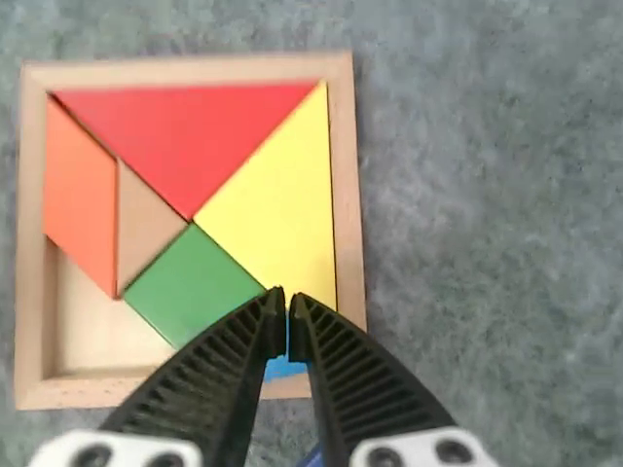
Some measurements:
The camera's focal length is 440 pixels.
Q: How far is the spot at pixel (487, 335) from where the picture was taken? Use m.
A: 0.160 m.
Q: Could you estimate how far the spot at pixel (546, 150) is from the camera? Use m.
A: 0.167 m.
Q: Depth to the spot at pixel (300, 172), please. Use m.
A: 0.159 m.
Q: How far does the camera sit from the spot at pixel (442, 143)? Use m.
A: 0.168 m.
